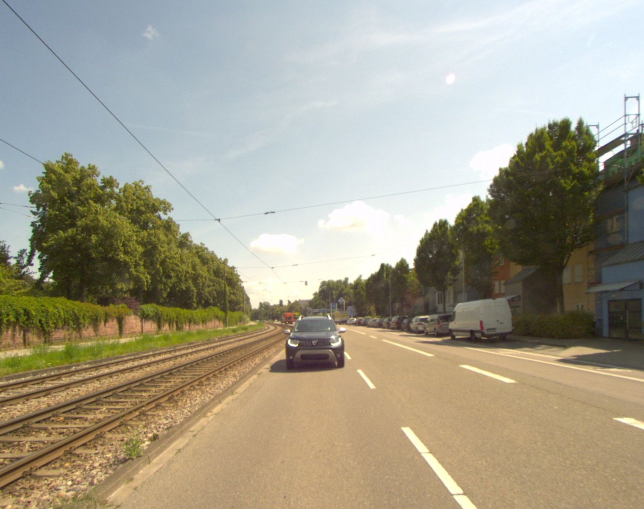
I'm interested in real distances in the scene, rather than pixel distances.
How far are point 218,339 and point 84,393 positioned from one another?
21.9 meters

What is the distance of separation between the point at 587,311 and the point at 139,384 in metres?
27.7

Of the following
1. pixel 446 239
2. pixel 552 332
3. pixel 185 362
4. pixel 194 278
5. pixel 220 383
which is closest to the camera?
pixel 220 383

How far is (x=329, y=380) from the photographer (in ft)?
32.4

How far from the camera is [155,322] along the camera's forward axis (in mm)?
36584

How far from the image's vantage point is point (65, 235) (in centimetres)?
3167

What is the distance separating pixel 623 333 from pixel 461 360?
1299cm

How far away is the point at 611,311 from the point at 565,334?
2.46 metres

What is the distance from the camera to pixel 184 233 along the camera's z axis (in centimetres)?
6022

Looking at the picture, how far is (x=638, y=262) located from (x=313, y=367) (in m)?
17.0

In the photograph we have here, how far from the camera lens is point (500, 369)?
11.0 m

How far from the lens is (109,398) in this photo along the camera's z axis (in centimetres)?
803

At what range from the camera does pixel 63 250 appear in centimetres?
3273

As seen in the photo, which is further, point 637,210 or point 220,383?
point 637,210

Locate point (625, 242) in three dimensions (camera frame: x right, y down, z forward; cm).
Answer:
(1662, -54, 2177)

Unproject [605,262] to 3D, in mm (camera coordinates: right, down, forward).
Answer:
(17713, 608, 24594)

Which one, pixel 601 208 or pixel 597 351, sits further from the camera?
pixel 601 208

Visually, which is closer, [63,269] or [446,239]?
[63,269]

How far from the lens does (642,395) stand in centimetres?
738

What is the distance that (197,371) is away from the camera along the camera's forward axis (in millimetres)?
12538

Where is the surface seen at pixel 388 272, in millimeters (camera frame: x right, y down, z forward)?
(12839, 3877, 75500)

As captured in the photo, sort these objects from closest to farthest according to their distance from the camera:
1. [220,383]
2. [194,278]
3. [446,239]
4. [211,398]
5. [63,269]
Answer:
[211,398] → [220,383] → [63,269] → [446,239] → [194,278]

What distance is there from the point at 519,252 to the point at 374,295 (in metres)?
51.5
